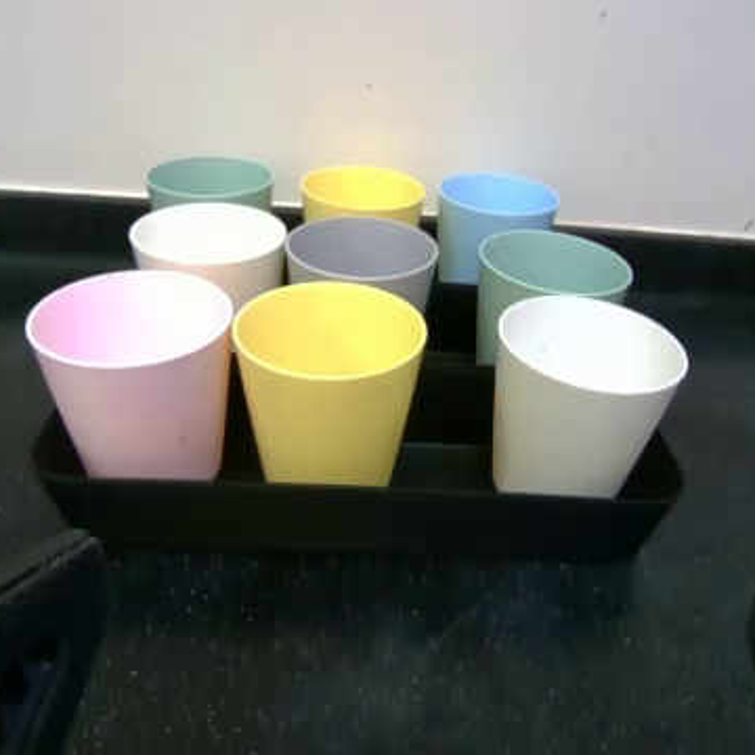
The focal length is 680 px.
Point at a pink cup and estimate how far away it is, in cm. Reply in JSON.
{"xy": [131, 376], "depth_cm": 23.5}
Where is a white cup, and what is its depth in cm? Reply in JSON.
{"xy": [586, 393], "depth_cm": 24.2}
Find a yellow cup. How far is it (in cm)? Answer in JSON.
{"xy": [332, 382], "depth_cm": 23.5}
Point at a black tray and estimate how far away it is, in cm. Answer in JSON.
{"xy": [365, 514], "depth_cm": 26.6}
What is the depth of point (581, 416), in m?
0.249
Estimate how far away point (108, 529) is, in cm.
27.3
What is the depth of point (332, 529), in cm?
27.2
